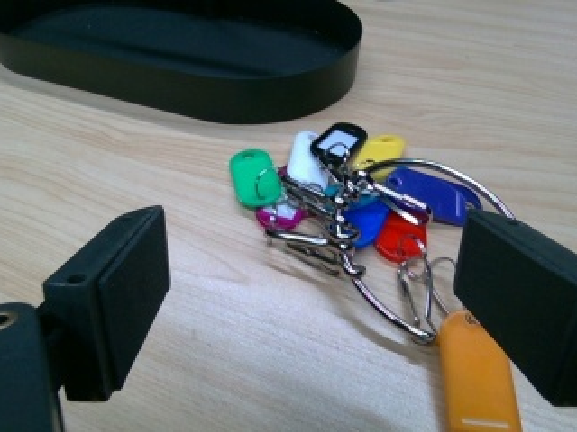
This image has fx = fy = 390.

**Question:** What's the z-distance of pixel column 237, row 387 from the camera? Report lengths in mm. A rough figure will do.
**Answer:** 129 mm

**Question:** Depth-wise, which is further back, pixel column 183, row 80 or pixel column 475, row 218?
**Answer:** Pixel column 183, row 80

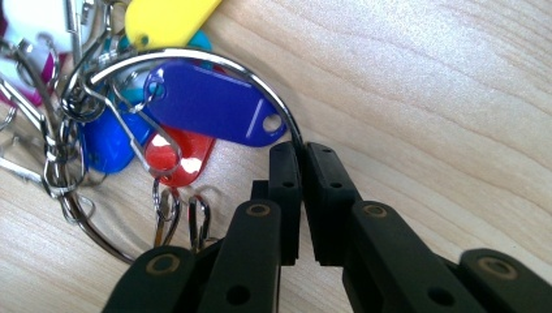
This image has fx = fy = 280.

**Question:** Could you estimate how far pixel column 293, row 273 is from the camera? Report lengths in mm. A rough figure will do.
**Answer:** 121 mm

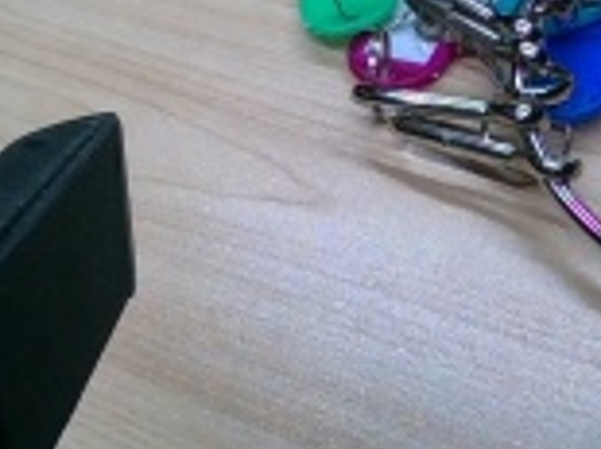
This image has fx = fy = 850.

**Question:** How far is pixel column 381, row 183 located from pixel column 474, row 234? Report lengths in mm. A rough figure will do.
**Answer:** 21 mm

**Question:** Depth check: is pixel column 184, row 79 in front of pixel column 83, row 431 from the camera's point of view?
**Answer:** No

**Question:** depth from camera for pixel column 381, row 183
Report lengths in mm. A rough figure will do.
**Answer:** 156 mm

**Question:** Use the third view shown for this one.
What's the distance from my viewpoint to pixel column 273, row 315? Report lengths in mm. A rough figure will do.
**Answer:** 144 mm

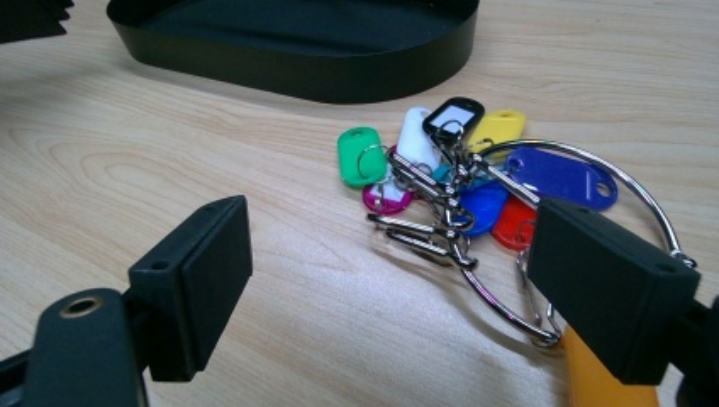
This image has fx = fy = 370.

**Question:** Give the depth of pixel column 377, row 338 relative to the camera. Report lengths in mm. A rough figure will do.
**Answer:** 124 mm

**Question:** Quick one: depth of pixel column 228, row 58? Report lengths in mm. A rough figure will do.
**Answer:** 231 mm

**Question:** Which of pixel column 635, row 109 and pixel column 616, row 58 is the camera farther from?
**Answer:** Pixel column 616, row 58

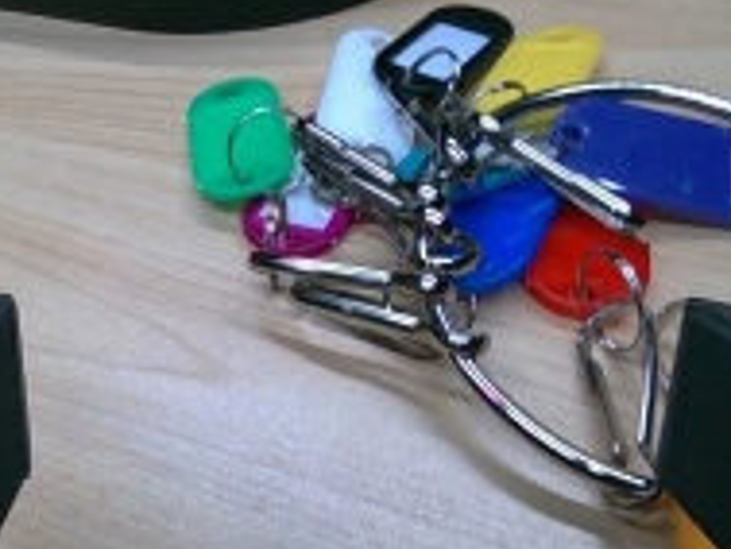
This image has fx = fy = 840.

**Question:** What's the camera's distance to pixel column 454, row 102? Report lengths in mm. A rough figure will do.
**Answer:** 173 mm

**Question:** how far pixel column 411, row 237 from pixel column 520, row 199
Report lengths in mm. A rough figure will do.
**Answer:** 25 mm

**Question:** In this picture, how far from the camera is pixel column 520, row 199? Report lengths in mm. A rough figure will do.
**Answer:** 160 mm

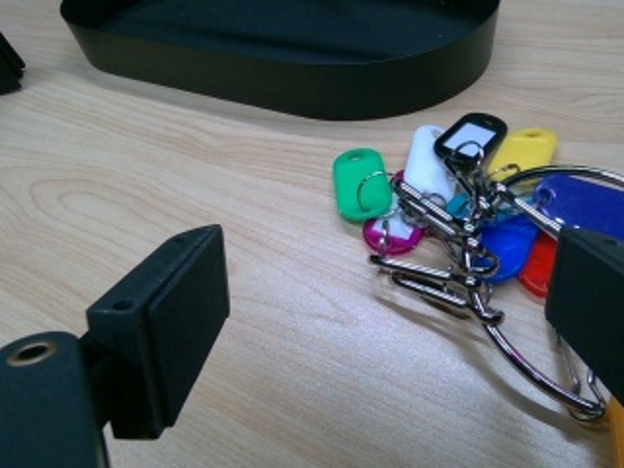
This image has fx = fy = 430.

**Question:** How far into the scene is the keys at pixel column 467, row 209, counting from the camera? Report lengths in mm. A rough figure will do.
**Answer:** 145 mm

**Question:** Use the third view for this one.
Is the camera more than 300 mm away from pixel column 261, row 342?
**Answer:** No

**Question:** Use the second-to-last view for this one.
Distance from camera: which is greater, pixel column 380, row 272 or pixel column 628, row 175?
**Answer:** Pixel column 628, row 175

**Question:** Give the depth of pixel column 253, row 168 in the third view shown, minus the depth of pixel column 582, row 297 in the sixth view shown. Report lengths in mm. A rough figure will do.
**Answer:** 88 mm

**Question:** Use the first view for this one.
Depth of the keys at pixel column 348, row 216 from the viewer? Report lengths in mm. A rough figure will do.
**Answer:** 172 mm

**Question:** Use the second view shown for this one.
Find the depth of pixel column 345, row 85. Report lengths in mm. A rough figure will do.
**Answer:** 99 mm

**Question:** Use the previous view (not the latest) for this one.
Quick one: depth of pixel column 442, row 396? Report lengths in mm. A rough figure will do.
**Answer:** 142 mm

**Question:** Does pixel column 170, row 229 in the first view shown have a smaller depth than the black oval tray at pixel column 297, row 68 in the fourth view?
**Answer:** Yes

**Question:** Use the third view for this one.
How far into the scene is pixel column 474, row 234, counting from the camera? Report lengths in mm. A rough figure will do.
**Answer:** 145 mm

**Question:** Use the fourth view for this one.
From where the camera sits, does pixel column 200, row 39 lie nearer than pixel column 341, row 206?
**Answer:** No

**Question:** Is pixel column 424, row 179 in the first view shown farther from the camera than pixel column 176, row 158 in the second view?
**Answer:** Yes

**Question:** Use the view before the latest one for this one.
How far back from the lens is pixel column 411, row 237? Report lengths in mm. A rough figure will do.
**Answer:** 148 mm

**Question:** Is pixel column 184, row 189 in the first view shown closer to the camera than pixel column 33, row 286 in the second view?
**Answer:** No

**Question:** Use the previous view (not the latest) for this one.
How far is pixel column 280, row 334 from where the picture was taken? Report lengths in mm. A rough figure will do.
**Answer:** 152 mm

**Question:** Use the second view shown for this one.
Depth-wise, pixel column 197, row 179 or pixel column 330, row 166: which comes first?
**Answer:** Pixel column 330, row 166

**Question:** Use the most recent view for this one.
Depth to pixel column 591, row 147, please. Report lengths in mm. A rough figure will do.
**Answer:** 171 mm

